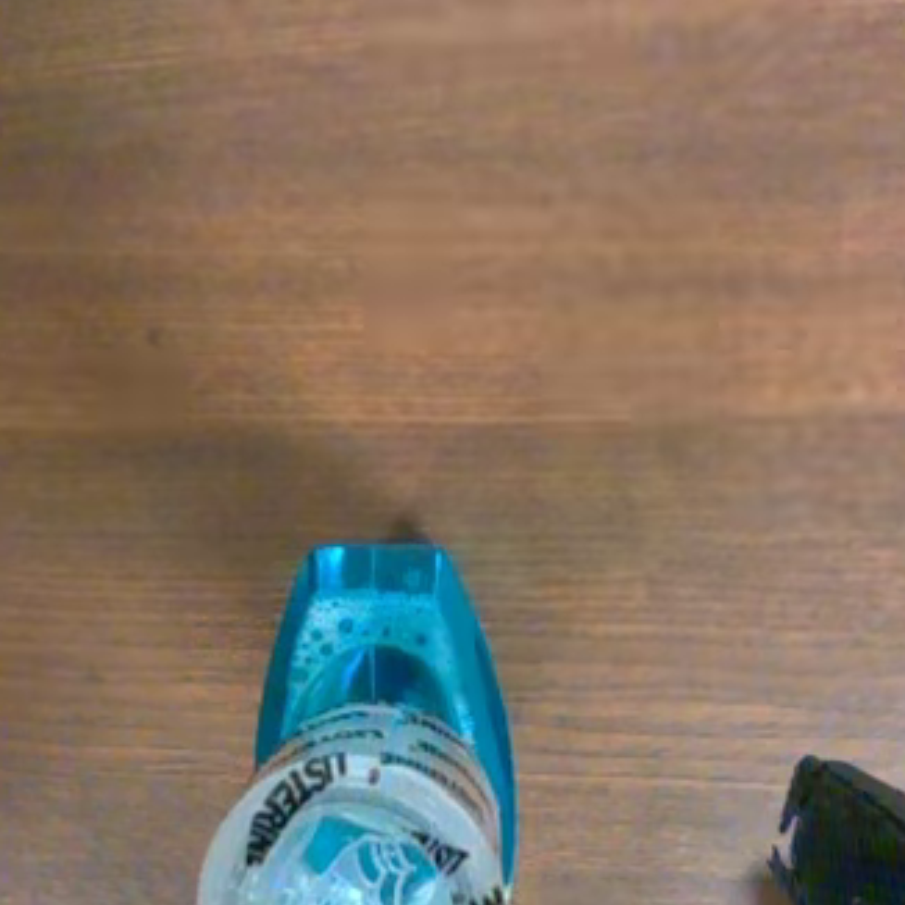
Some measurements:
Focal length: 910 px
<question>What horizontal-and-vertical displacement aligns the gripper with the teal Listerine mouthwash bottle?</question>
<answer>Left: 0.0 centimeters; down: 0.3 centimeters</answer>
